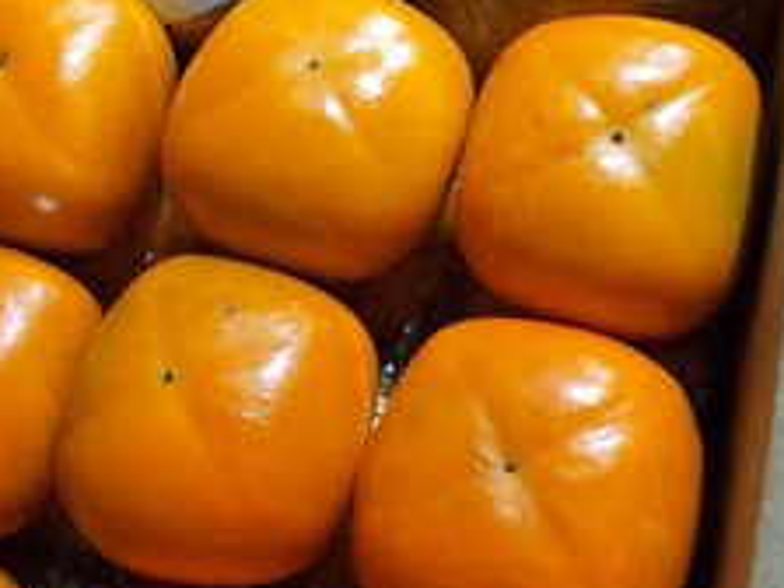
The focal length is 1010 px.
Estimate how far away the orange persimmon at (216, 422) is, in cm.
26.3
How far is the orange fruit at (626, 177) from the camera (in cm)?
26.1
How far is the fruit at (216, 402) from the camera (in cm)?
26.3
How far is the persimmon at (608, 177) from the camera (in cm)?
26.1
